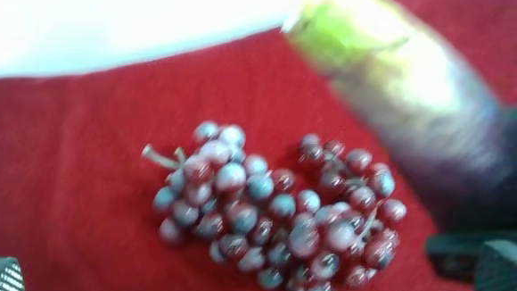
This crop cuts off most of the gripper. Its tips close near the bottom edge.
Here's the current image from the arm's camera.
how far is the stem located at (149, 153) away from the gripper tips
~25.7 cm
